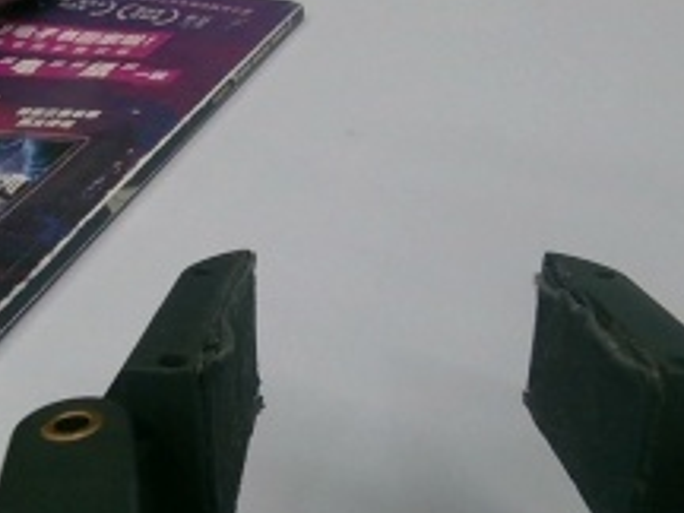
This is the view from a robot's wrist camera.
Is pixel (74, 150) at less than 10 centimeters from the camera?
nope
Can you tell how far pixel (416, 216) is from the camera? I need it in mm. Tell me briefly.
Pixel (416, 216) is at a depth of 205 millimeters.
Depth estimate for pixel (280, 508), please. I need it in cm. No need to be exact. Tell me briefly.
The camera is separated from pixel (280, 508) by 14 centimeters.
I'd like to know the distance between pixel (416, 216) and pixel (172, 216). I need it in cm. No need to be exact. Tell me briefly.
The direct distance between pixel (416, 216) and pixel (172, 216) works out to 7 centimeters.
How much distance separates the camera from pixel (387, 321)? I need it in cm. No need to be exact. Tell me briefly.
The distance between the lens and pixel (387, 321) is 17 centimeters.
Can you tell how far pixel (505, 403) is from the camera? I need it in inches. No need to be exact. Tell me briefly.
From where the picture was taken, pixel (505, 403) is about 6 inches away.
